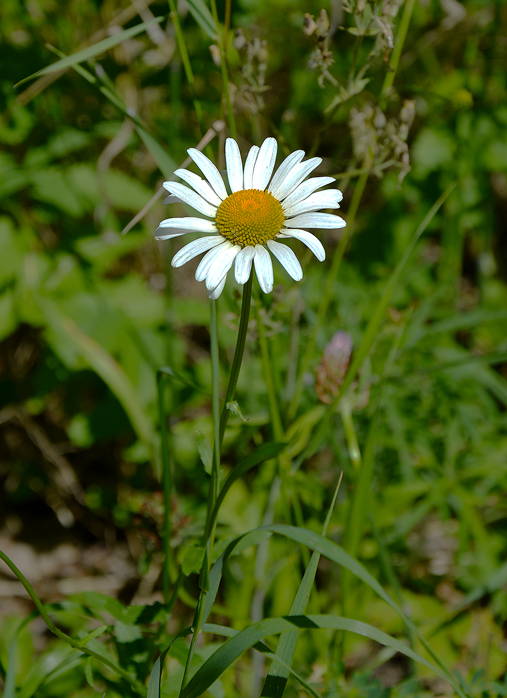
Measured from the camera, the thin stem at 329,287 is 28 centimetres away.
Between the long green grass blade at 296,610 and the point at 147,319, the one lying at greater depth is the point at 147,319.
The camera sees the green flower stem at 217,449 at a depth of 19 centimetres.
The camera is separated from the yellow disc floret at 250,217 by 19 centimetres.
